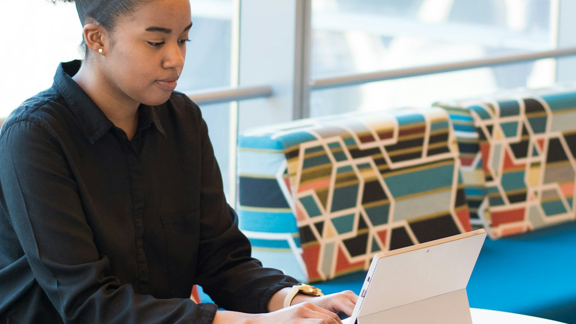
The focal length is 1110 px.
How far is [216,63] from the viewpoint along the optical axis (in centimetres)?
486

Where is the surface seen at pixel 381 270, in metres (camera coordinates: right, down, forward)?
(0.12, 0.14, 1.46)

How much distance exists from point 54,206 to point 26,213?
44 mm

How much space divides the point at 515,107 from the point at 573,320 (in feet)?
2.78

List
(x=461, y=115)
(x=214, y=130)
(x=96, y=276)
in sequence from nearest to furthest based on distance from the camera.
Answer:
1. (x=96, y=276)
2. (x=461, y=115)
3. (x=214, y=130)

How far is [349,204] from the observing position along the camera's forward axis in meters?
2.85

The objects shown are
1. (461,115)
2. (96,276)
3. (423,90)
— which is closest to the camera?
(96,276)

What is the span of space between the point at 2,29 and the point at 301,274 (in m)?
1.52

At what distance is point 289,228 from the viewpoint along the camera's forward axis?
2743 millimetres

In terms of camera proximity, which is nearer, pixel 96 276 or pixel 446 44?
pixel 96 276

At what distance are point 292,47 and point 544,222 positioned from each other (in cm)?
94

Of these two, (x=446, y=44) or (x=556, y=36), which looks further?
(x=446, y=44)

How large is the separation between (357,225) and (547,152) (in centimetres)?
84

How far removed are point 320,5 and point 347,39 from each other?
26 centimetres

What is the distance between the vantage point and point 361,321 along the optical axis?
1481mm

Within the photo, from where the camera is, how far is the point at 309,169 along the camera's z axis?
9.09 feet

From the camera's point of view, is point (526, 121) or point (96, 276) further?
point (526, 121)

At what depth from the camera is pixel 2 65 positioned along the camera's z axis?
3.69 meters

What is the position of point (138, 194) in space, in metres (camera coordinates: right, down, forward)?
(-0.25, 0.05, 1.84)

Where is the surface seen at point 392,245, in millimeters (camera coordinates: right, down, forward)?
(278, 222, 2943)

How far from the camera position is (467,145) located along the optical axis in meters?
3.25

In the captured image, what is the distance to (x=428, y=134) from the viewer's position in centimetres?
306

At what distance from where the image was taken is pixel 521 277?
286cm
